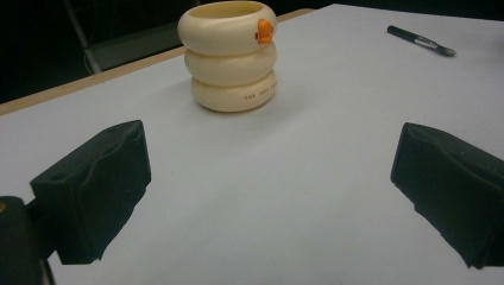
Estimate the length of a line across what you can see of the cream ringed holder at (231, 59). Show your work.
Real size ≈ 9.6 cm
Opposite edges: (184, 57), (276, 57)
Size in the image = 276 − 184 = 92 px
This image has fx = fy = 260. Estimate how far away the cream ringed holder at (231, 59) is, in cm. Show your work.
Distance from the camera = focal length × real size ÷ size in the image = 260 × 9.6 ÷ 92 = 27.1 cm
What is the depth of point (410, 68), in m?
0.359
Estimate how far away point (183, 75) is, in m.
0.385
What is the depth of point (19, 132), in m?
0.286
